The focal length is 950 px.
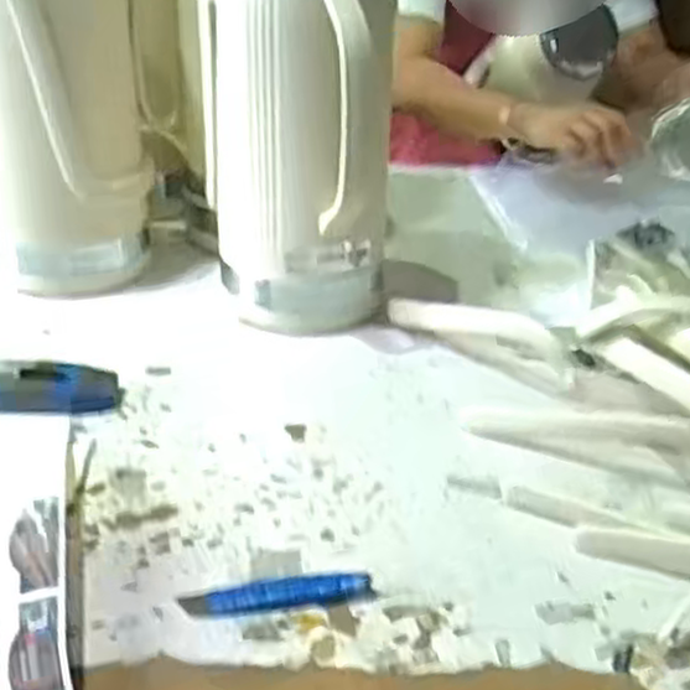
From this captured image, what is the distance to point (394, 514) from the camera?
64.8 centimetres

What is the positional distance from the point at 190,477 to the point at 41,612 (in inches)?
6.78

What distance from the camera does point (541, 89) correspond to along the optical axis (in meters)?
1.26

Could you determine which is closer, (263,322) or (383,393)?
(383,393)

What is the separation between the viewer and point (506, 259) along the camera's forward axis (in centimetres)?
100.2

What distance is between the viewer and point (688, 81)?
1.16 m

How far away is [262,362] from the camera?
829 millimetres

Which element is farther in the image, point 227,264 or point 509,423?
point 227,264

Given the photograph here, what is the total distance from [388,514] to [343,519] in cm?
3.1

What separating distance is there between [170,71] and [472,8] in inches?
32.22

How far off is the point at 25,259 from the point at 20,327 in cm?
7.7

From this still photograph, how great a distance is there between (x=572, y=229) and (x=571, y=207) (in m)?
0.07

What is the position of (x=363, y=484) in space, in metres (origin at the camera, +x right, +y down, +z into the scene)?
(0.014, 0.102, 0.679)

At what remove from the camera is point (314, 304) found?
2.850ft

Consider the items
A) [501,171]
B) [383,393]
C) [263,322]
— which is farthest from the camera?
[501,171]

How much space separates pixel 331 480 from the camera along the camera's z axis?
0.68m

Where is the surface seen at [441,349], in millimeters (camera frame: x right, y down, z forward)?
(87, 5, 847)

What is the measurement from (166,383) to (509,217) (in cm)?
48.0

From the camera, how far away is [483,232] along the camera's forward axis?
1076 millimetres

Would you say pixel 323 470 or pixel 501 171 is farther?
pixel 501 171

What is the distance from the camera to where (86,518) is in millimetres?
638

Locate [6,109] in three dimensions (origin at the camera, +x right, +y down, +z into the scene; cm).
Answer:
(-28.8, -19.9, 85.6)

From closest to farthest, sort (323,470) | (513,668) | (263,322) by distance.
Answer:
(513,668), (323,470), (263,322)
